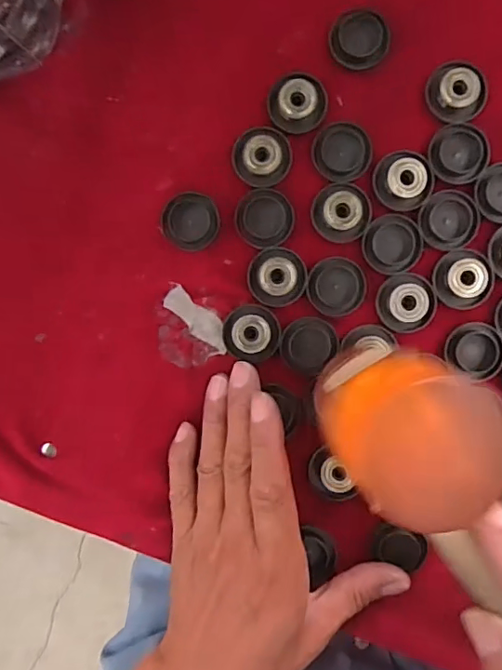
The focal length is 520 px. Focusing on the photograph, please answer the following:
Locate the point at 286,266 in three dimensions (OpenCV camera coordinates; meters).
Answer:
(0.020, -0.038, 0.293)

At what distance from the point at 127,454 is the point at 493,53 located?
0.314 m

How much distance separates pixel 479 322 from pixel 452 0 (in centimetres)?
18.5

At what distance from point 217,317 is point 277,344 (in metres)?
0.038

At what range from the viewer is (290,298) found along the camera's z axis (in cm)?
29.9

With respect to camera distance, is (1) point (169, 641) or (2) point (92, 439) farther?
(2) point (92, 439)

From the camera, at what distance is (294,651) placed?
0.892 feet

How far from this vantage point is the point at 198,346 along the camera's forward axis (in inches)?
12.16

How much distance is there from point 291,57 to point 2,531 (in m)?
1.116

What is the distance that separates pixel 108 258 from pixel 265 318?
0.327ft

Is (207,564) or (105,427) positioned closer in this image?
(207,564)

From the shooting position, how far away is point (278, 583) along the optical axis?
0.260 meters

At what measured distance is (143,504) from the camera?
12.44 inches

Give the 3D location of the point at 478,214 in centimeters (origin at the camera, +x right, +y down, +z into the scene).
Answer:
(12.8, -6.8, 29.6)

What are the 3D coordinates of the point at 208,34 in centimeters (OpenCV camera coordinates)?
(-2.4, -17.3, 30.3)

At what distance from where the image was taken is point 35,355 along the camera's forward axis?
315mm

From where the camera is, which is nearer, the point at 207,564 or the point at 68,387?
the point at 207,564

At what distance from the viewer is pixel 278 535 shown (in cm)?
25.9

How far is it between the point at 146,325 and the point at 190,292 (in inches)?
1.29

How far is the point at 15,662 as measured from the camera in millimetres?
1099

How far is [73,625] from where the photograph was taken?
3.597 ft
